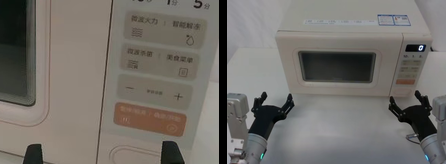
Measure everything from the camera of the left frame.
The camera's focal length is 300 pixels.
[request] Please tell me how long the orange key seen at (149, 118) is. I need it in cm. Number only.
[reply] 6.0
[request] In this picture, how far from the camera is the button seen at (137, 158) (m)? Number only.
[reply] 0.269
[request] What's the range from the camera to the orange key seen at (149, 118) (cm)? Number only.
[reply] 25.2
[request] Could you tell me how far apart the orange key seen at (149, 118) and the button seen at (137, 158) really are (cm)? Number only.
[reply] 4.5
